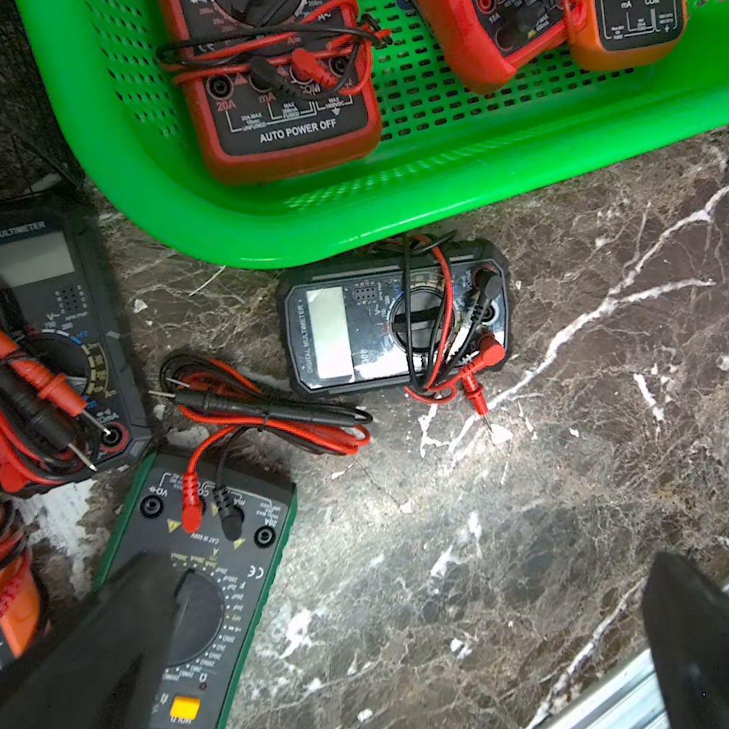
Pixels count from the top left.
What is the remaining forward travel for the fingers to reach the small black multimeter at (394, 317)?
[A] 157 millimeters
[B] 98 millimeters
[A]
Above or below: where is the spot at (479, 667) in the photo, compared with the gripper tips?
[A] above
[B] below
[B]
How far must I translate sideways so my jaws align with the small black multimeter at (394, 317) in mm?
left 7 millimeters
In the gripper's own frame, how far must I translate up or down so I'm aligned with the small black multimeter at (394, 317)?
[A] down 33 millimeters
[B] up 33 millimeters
[A]
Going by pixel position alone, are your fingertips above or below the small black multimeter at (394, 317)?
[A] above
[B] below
[B]
